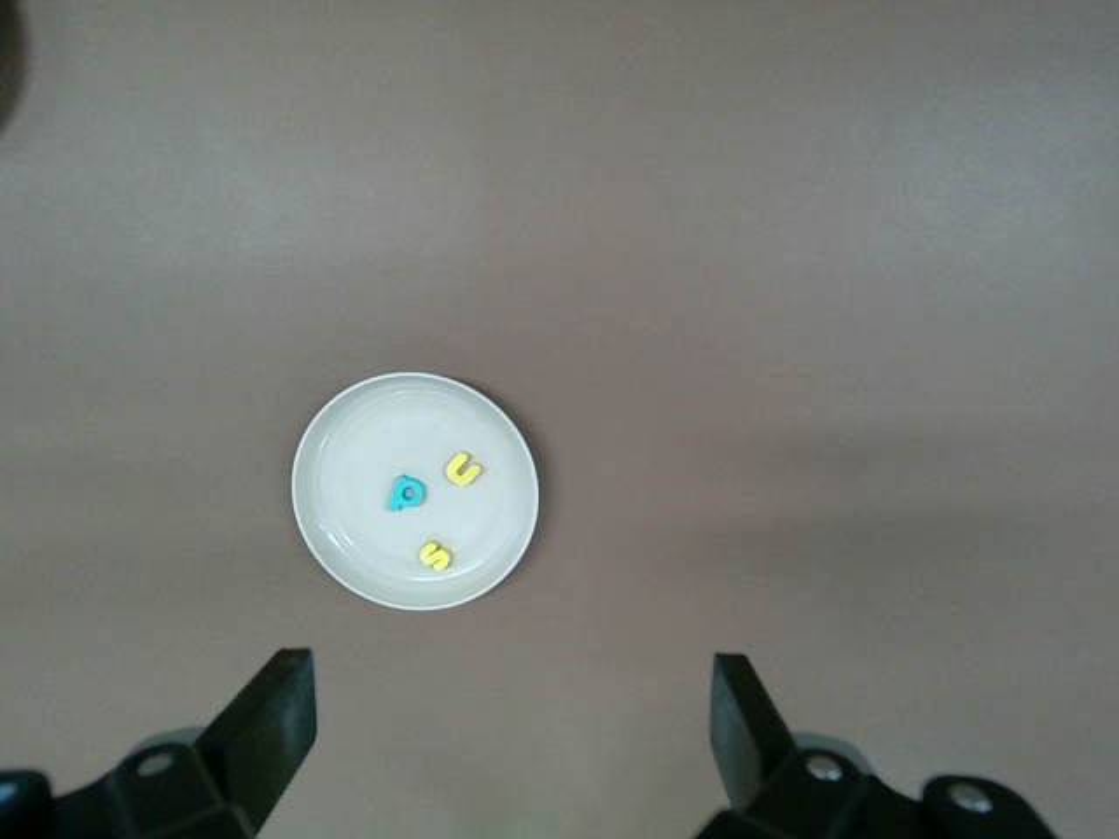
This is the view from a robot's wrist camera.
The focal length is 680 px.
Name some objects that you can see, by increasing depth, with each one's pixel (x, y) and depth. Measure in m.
yellow letter: [457, 471]; 0.555 m
white plate: [411, 490]; 0.558 m
blue letter: [406, 492]; 0.558 m
yellow letter: [432, 554]; 0.567 m

